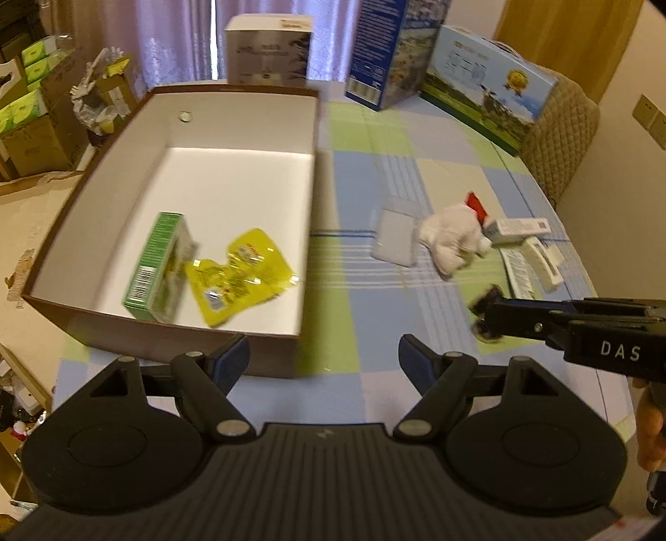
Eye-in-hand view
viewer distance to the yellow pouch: 31.6 cm
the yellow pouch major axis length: 10.4 cm
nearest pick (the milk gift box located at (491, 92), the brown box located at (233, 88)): The brown box
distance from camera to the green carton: 26.5 cm
